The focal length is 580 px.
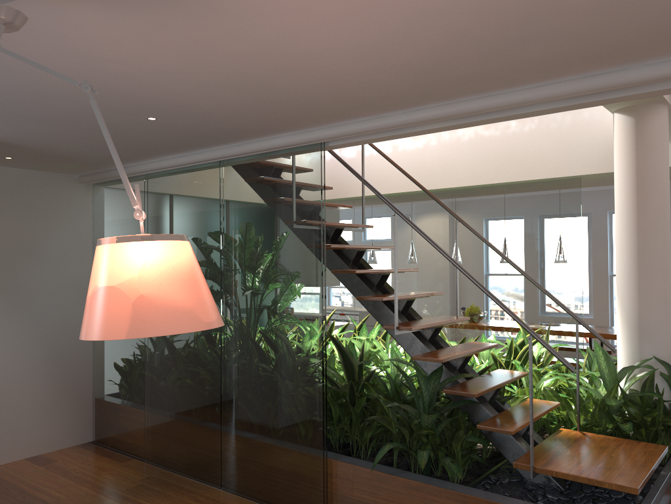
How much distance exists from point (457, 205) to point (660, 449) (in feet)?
9.75

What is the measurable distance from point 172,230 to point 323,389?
1.79 m

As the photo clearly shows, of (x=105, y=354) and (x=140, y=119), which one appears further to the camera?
(x=105, y=354)

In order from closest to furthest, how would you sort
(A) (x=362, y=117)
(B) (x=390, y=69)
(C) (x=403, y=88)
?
1. (B) (x=390, y=69)
2. (C) (x=403, y=88)
3. (A) (x=362, y=117)

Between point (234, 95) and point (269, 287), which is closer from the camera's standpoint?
point (234, 95)

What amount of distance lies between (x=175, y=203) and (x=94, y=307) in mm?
3120

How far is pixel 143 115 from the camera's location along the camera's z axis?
306 cm

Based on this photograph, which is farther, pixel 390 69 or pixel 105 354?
pixel 105 354

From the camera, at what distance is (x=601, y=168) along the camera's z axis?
4.68 m

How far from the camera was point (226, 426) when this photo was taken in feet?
13.1

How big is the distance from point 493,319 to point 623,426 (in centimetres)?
204

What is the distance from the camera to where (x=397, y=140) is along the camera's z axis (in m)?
5.90

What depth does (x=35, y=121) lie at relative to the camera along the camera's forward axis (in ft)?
10.4

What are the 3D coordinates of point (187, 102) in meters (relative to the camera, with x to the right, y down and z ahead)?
(-0.72, -0.73, 2.82)

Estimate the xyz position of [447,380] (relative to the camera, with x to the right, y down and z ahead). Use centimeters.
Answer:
(65, 74, 335)

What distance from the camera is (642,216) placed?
376 centimetres

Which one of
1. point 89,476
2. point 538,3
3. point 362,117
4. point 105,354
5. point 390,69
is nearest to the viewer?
point 538,3

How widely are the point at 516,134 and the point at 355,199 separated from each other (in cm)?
193

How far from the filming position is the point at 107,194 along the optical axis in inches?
198

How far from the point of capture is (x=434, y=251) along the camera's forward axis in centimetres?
579

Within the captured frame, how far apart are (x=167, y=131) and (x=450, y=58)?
73.7 inches

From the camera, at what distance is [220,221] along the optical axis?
406 cm

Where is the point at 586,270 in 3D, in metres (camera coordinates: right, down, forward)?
(4.03, 0.30, 9.34)
